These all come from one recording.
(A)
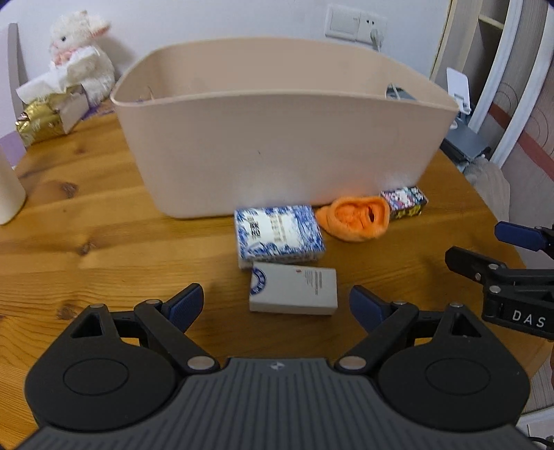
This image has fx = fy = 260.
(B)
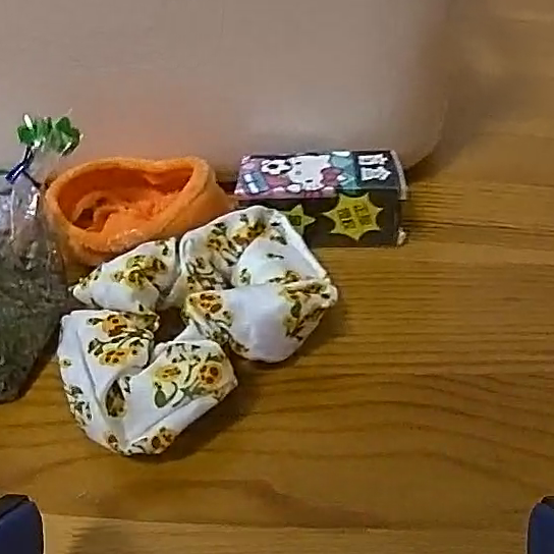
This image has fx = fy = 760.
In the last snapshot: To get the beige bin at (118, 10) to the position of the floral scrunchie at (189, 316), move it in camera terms 2.5 centimetres right, 9.2 centimetres down and 1.2 centimetres back.
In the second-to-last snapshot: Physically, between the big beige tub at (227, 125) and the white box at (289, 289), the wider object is the big beige tub.
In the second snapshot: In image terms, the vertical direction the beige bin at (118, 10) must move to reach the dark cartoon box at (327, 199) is down.
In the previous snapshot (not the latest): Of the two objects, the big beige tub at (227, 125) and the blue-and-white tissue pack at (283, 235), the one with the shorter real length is the blue-and-white tissue pack.
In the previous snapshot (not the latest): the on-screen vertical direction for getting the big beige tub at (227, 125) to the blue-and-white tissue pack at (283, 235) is down
